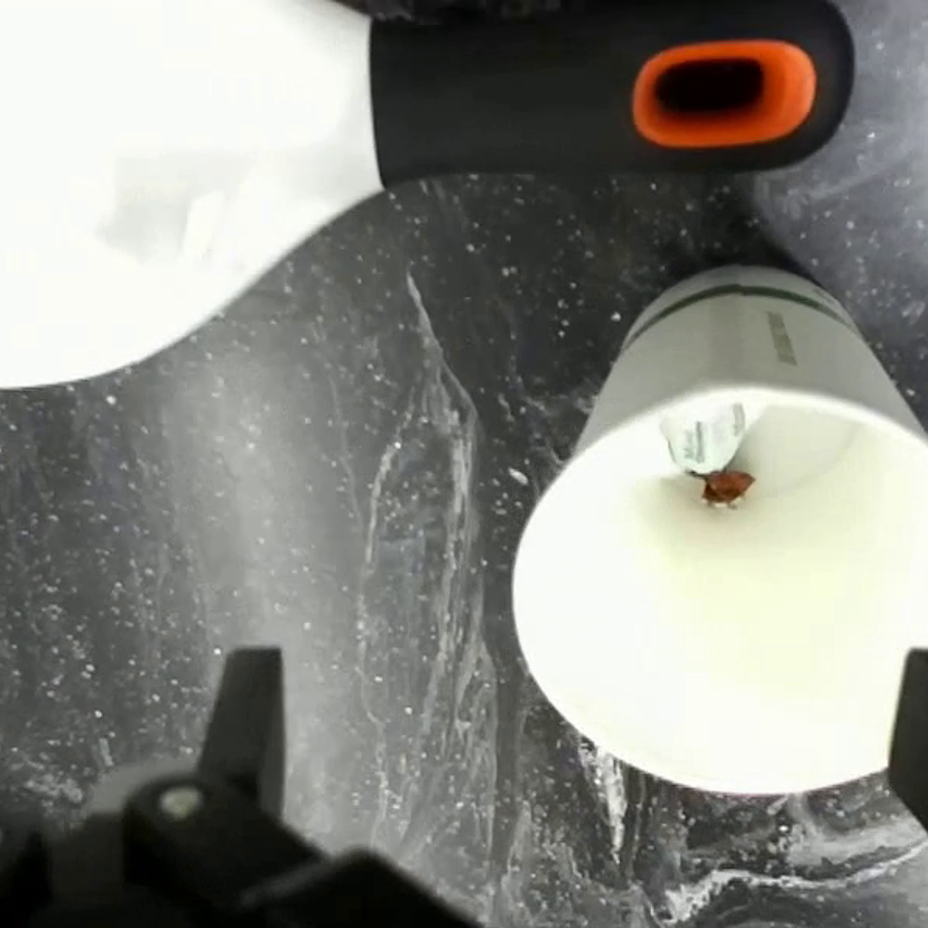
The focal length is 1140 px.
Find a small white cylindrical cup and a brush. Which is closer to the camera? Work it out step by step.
Small white cylindrical cup: at (751, 662), depth ≈ 24.0 cm
Brush: at (128, 173), depth ≈ 27.3 cm
Depths: 24.0 < 27.3
Closer: small white cylindrical cup
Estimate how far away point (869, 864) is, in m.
0.37
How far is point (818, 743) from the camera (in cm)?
22.3
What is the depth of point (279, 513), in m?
0.35
